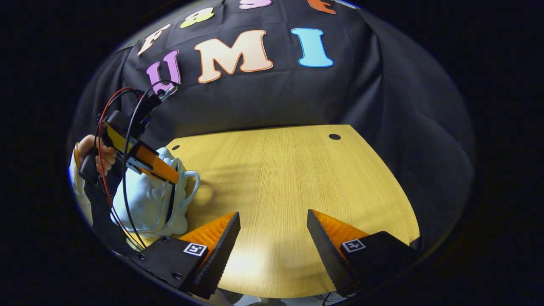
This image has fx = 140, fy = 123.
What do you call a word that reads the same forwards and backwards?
a palindrome
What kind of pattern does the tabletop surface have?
wood grain
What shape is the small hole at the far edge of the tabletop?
round
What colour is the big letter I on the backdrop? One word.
blue
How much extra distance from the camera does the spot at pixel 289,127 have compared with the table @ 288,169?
It's 26.0 centimetres farther away.
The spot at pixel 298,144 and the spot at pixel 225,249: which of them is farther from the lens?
Probably the spot at pixel 298,144.
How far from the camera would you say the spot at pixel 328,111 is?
I'd say 62.9 centimetres.
